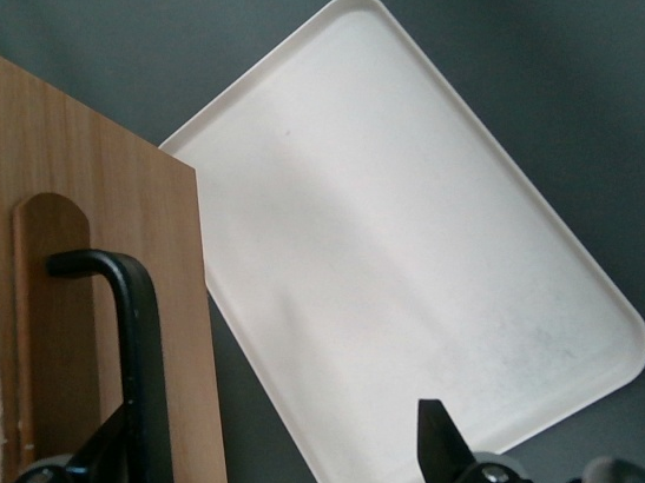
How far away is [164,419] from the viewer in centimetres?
12.6

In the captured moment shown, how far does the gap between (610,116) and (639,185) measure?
2.21 inches

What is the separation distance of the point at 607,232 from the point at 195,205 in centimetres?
29.3

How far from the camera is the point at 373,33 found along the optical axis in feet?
1.319

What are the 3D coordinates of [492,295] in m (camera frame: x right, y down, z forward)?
(0.131, 0.042, 0.355)

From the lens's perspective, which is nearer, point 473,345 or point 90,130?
point 90,130

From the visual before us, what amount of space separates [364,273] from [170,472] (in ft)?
0.902

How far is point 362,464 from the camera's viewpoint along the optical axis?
366 millimetres

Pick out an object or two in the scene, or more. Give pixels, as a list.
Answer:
- black wire handle (143, 359)

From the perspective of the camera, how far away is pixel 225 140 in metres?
0.432

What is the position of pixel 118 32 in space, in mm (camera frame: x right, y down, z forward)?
(-217, -222, 477)

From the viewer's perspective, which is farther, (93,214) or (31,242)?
(93,214)

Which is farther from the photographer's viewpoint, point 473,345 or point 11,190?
point 473,345

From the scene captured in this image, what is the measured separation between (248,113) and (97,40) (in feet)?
0.673

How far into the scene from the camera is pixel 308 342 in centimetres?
39.0

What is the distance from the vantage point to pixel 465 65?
37.7 cm

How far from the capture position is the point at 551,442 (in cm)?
33.5

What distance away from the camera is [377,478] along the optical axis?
362 mm
